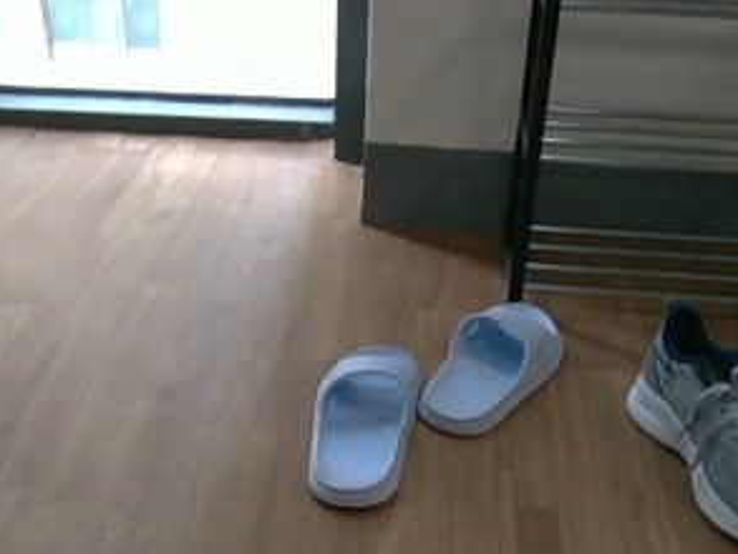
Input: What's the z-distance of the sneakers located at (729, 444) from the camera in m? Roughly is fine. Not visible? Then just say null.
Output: It's roughly 0.90 m from the lens.
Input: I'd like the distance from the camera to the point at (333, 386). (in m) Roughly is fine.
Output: That's 1.02 m.
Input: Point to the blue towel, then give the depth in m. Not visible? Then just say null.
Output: null
